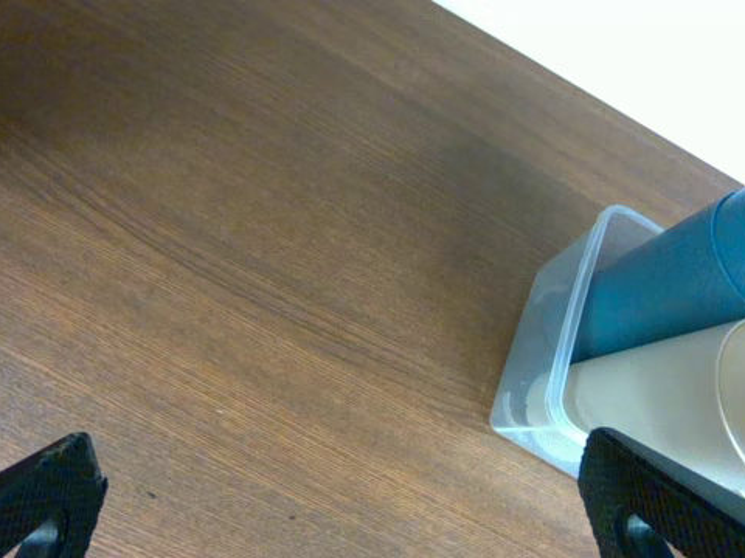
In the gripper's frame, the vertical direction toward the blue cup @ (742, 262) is down.
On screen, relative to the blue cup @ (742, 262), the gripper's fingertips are lower.
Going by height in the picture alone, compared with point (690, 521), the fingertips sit higher.
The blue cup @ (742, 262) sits 277 mm from the gripper's fingertips.
